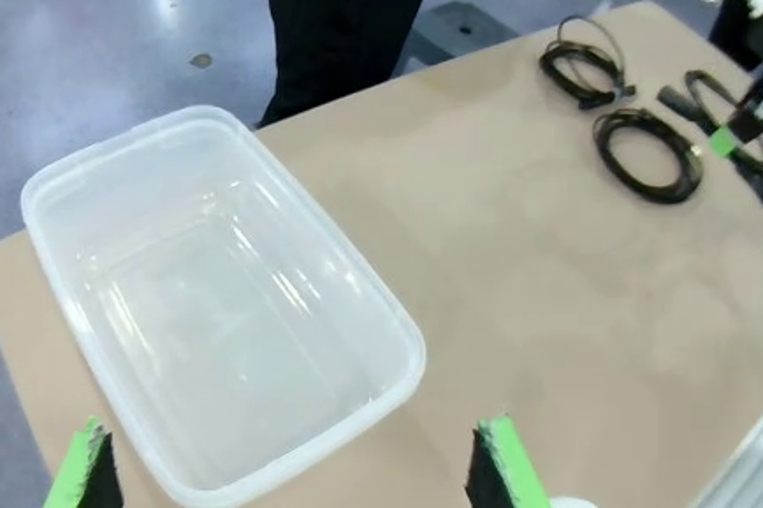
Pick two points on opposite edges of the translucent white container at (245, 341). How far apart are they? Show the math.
Real span ≈ 21.3 cm
Edges: (94, 370), (329, 220)
Span in pixels = sqrt((329 - 94)^2 + (370 - 220)^2) = 279 px
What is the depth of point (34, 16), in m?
2.350
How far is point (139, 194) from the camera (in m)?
0.595
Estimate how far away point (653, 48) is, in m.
0.888
